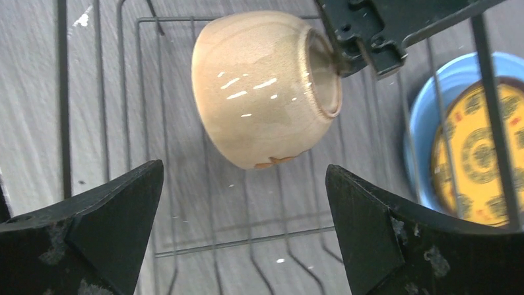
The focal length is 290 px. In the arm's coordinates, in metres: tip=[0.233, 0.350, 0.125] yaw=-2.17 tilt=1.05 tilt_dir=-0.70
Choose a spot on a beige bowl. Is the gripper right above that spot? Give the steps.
Beige bowl: pixel (266, 83)
Going straight down, the gripper lands at: (223, 175)
Error right in the image ≈ 0.012 m
Error up in the image ≈ 0.046 m
Image right, in the arm's axes = (cos(yaw), sin(yaw)) = (cos(-2.17), sin(-2.17)) = (-0.564, -0.826)
Image up, in the arm's axes = (-sin(yaw), cos(yaw)) = (0.826, -0.564)
Move = error right · image right + error up · image up = 0.012 · (-0.564, -0.826) + 0.046 · (0.826, -0.564) = (0.031, -0.036) m
Target = tip + move = (0.233, 0.350) + (0.031, -0.036) = (0.264, 0.314) m
Length of the move = √(0.031² + (-0.036)²) = 0.048 m
Lined up (within 0.02 m)? 0.048 ≥ 0.02, so no
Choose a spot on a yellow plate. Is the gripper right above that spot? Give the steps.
Yellow plate: pixel (468, 124)
Going straight down, the gripper lands at: (223, 175)
Error right in the image ≈ 0.236 m
Error up in the image ≈ 0.050 m
Image right, in the arm's axes = (cos(yaw), sin(yaw)) = (cos(-2.17), sin(-2.17)) = (-0.564, -0.826)
Image up, in the arm's axes = (-sin(yaw), cos(yaw)) = (0.826, -0.564)
Move = error right · image right + error up · image up = 0.236 · (-0.564, -0.826) + 0.050 · (0.826, -0.564) = (-0.092, -0.223) m
Target = tip + move = (0.233, 0.350) + (-0.092, -0.223) = (0.141, 0.127) m
Length of the move = √((-0.092)² + (-0.223)²) = 0.241 m
Lined up (within 0.02 m)? 0.241 ≥ 0.02, so no
